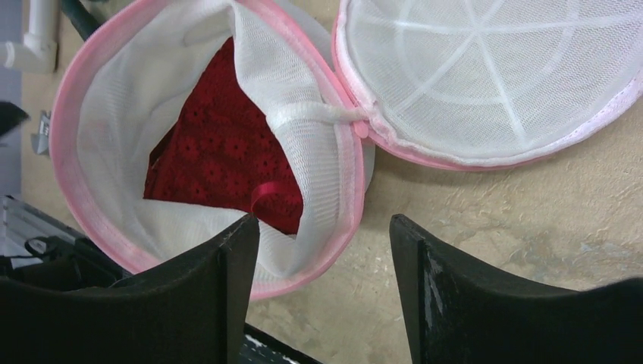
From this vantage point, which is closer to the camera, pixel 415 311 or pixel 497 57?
pixel 415 311

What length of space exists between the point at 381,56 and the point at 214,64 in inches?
4.19

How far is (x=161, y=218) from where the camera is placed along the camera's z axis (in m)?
0.21

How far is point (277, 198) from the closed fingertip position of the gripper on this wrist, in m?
0.03

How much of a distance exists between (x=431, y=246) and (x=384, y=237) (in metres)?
0.12

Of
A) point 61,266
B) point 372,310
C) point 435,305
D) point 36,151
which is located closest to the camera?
point 435,305

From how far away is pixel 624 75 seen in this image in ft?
0.49

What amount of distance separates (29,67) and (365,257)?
51.6 centimetres

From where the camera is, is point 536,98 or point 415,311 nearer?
point 415,311

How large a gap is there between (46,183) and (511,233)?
0.62 meters

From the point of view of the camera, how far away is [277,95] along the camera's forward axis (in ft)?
0.54

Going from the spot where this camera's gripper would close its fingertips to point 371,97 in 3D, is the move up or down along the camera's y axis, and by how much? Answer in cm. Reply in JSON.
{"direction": "up", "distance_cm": 6.3}

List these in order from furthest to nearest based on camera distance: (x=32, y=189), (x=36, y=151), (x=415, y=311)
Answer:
(x=32, y=189)
(x=36, y=151)
(x=415, y=311)

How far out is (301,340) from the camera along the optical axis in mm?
262

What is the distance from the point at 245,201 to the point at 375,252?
0.308 ft

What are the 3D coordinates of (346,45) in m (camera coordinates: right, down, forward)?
(0.011, -0.080, 0.185)

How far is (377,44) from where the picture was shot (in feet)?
0.65

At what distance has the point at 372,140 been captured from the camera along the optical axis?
0.603 feet

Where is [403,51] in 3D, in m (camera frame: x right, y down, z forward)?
(0.045, -0.082, 0.196)

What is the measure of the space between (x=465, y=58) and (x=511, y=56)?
2.4 centimetres

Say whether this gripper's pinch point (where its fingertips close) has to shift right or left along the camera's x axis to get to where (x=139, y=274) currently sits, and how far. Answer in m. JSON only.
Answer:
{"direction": "left", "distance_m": 0.045}

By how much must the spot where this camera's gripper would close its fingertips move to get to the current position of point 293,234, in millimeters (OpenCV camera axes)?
(-18, 11, 37)

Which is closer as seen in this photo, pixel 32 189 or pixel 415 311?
pixel 415 311

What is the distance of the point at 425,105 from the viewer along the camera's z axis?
188 millimetres

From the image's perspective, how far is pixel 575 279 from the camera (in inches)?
6.60

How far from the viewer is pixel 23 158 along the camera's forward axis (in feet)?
1.79

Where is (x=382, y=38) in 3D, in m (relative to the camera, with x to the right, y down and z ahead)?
(0.033, -0.091, 0.199)
